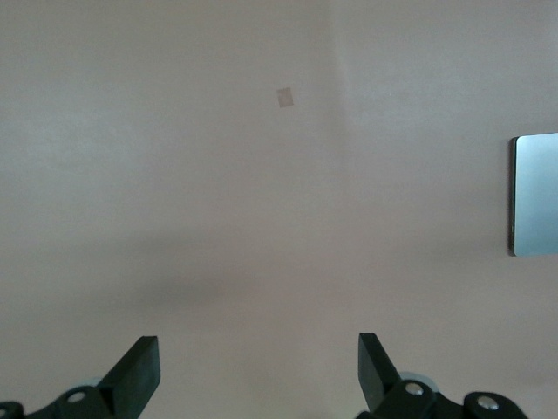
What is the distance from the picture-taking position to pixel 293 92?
21.88 inches

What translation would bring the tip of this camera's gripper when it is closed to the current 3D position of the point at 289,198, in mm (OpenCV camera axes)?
(23, -88, 419)

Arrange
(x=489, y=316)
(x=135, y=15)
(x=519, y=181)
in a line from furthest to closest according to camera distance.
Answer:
(x=489, y=316)
(x=519, y=181)
(x=135, y=15)

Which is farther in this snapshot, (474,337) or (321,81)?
(474,337)

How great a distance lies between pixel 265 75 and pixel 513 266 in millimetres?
552

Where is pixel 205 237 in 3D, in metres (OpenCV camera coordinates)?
(-0.134, 0.043, 0.593)

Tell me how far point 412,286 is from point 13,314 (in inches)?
28.77

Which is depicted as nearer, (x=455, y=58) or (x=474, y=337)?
(x=455, y=58)

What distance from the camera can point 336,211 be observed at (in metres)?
0.588

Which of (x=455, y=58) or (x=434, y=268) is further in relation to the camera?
(x=434, y=268)

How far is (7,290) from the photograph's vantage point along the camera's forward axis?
607 mm

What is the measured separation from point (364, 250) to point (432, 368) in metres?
0.272

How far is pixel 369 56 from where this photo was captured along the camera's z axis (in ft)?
1.797

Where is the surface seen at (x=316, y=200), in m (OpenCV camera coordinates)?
(0.059, -0.022, 0.584)

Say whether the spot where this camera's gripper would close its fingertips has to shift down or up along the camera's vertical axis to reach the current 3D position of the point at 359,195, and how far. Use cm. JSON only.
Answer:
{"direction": "up", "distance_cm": 9.2}

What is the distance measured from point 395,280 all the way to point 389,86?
335 mm

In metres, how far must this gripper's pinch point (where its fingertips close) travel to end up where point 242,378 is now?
0.538

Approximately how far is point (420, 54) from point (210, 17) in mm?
345

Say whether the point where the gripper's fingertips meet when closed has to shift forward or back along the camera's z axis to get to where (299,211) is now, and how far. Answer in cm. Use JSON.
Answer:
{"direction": "forward", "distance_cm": 42.3}

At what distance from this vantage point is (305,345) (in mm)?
627

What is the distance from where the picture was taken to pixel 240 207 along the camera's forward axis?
0.585 metres

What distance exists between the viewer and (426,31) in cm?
54.2

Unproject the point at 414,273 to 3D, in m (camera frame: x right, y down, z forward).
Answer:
(0.239, 0.108, 0.606)

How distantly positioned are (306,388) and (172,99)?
577mm

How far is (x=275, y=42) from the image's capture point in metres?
0.543

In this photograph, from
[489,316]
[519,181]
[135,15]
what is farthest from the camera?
[489,316]

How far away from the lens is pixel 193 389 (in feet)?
2.099
